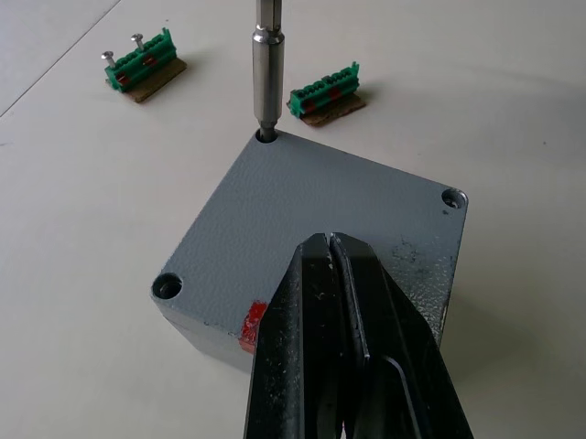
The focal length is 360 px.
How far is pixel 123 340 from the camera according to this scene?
13.7 centimetres

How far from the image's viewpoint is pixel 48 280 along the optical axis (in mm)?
149

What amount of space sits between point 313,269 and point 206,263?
36 mm

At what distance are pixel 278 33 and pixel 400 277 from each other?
75 millimetres

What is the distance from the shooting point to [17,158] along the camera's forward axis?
0.597 feet

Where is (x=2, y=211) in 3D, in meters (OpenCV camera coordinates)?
(-0.135, -0.003, 0.165)

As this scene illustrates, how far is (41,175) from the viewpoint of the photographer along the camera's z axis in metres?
0.18

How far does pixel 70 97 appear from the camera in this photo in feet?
0.68

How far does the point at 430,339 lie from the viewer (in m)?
0.06

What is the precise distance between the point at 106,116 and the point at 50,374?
13.6 cm

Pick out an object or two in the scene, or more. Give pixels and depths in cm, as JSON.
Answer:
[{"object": "lid", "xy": [320, 201], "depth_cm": 11.3}]

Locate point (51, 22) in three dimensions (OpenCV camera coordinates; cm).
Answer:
(-16.5, -13.4, 24.3)

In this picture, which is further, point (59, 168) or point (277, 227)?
point (59, 168)

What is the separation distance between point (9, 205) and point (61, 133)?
0.157 ft

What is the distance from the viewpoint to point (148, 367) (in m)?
0.13

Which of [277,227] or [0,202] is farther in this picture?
[0,202]

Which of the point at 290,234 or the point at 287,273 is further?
the point at 290,234

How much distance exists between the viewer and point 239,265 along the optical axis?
101mm
